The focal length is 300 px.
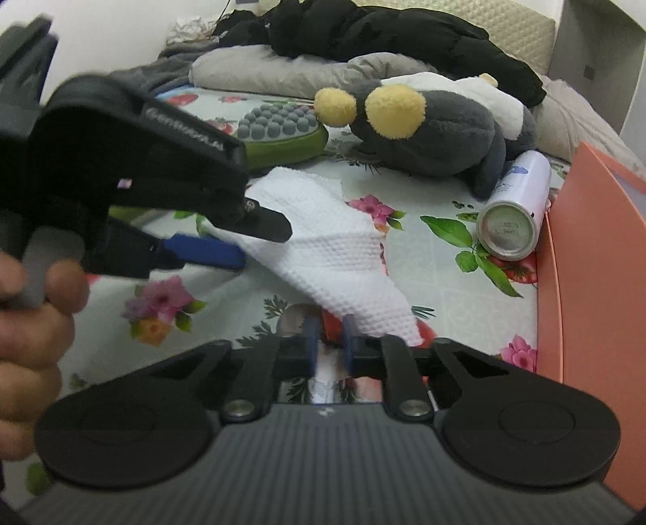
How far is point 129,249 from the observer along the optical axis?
123 mm

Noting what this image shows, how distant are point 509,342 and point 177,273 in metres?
0.245

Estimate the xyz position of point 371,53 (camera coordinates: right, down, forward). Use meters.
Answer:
(0.080, -0.361, 0.460)

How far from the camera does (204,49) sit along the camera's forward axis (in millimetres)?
733

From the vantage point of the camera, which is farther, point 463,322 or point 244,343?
point 463,322

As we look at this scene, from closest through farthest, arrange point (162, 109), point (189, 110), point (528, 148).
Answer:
point (162, 109) < point (528, 148) < point (189, 110)

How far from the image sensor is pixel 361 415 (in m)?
0.059

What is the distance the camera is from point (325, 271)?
0.185 m

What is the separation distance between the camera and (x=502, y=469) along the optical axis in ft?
0.121

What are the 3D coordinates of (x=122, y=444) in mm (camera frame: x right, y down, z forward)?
(-41, 39, 40)

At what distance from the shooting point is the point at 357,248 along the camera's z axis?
197 millimetres

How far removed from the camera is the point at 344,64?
0.497m

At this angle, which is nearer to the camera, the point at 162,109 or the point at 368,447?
the point at 368,447

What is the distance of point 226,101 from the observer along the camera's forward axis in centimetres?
44.6

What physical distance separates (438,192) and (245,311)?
232 millimetres

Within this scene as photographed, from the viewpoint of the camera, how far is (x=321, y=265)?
0.189 metres

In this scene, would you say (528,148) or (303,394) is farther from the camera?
(528,148)

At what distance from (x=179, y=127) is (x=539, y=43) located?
206.6 cm

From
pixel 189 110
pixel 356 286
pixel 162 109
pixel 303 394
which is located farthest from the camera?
pixel 189 110

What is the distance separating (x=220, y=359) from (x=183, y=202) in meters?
0.064

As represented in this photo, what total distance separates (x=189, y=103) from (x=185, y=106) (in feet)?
0.040

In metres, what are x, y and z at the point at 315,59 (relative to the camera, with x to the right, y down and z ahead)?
(-0.025, -0.392, 0.527)

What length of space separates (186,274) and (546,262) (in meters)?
0.294
